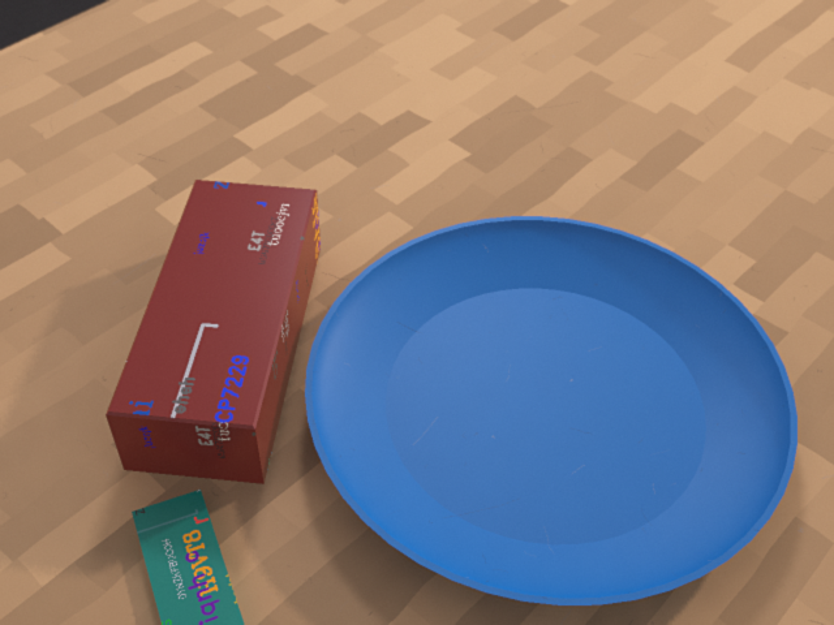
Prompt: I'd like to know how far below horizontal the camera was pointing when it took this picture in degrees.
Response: 48

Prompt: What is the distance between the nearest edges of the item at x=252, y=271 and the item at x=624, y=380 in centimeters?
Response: 0.8

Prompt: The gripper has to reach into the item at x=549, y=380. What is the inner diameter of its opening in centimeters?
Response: 14.7

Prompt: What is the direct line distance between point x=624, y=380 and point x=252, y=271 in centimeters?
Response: 12.6

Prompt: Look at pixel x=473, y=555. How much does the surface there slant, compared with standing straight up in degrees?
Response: 66

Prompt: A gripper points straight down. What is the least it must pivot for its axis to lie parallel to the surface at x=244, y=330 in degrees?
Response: 90

